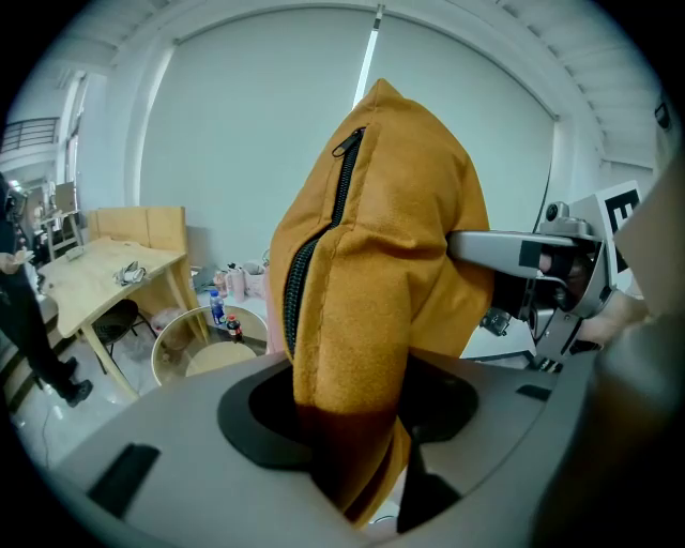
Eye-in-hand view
[request] Would you say the spot at 396,333 sits under 20 centimeters away from the camera?
[reply] yes
[request] I'd like the distance from the camera to the spot at 331,324. Answer in a sentence.
[reply] In camera coordinates, the spot at 331,324 has a depth of 7.5 centimeters.
[request] Compared with the spot at 263,239, is the spot at 350,350 farther from the camera?
[reply] no
[request] Give the 3D distance separating the spot at 233,191 and the spot at 331,324. Answer in a sentence.
[reply] Between the spot at 233,191 and the spot at 331,324, the distance is 116.4 centimeters.
[request] What distance is the spot at 386,143 from the camera at? Answer in a sentence.
[reply] In this image, the depth of the spot at 386,143 is roughly 10.1 centimeters.
[request] I want to know how far the spot at 391,329 is from the camera. Tell me briefly.
[reply] The spot at 391,329 sits 7.9 centimeters from the camera.
[request] Give me the range from the camera to the spot at 233,191. Answer in a sentence.
[reply] As far as I can tell, the spot at 233,191 is 84.1 centimeters from the camera.
